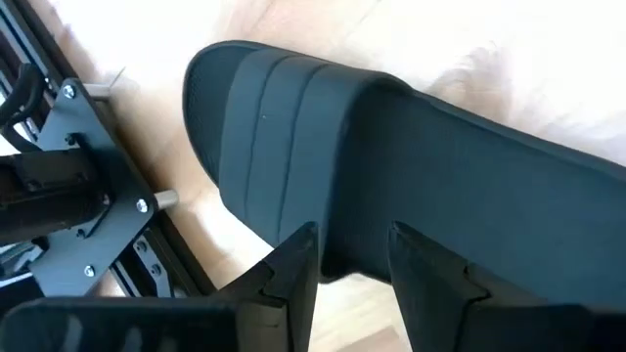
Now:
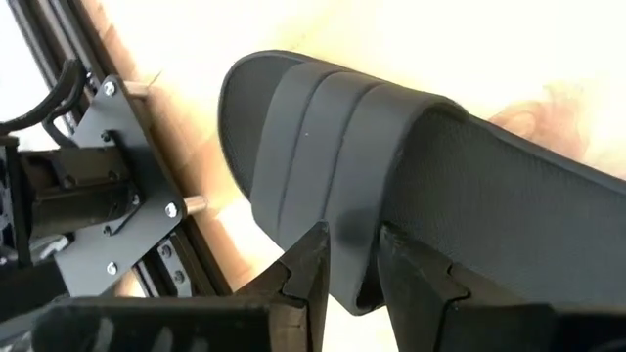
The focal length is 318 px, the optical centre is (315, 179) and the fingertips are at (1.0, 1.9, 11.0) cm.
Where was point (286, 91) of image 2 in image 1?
[242, 80]
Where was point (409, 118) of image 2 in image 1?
[351, 97]
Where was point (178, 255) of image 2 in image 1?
[153, 250]
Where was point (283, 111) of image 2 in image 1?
[241, 99]
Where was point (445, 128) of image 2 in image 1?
[389, 103]
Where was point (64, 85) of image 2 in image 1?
[21, 91]
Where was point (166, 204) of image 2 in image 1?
[137, 201]
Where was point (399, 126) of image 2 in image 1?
[343, 105]
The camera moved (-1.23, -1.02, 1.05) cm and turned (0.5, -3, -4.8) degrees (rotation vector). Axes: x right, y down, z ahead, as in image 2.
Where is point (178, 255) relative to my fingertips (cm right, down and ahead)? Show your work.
Same point in image 1: (153, 250)
Lens distortion: small
With the camera's turn undone = (153, 250) rotated by (-0.5, 3, 4.8) degrees = (168, 238)
Shift in y = 238 − 255 = -17 px
Pixels from centre = 238 − 179 = 59 px
Depth = (focal length × move down − pixels from centre × move ahead) ÷ shift = (318 × (-1.02) − 59 × 1.05) ÷ (-17) = (-324.36 − 61.95) ÷ (-17) = -386.31 ÷ (-17) = 22.7 cm
Right of the camera = (x − centre x) × depth ÷ focal length = (178 − 315) × 22.7 ÷ 318 = -9.8 cm
Down from the camera = (y − centre y) × depth ÷ focal length = (255 − 179) × 22.7 ÷ 318 = 5.4 cm
Offset = (right, down, depth) − fingertips = (-9.8, 5.4, 22.7) − (1.0, 1.9, 11.0) = (-10.8, 3.5, 11.7) cm
Between the fingers? no
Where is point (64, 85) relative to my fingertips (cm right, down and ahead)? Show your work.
Same point in image 1: (21, 91)
Lens distortion: small
With the camera's turn undone = (21, 91) rotated by (-0.5, 3, 4.8) degrees = (59, 75)
Shift in y = 75 − 85 = -10 px
Pixels from centre = 75 − 179 = -104 px
Depth = (focal length × move down − pixels from centre × move ahead) ÷ shift = (318 × (-1.02) − (-104) × 1.05) ÷ (-10) = (-324.36 − (-109.2)) ÷ (-10) = -215.16 ÷ (-10) = 21.5 cm
Right of the camera ≈ -17.3 cm
Down from the camera ≈ -6.4 cm
Offset = (right, down, depth) − fingertips = (-17.3, -6.4, 21.5) − (1.0, 1.9, 11.0) = (-18.3, -8.3, 10.5) cm
Between the fingers? no
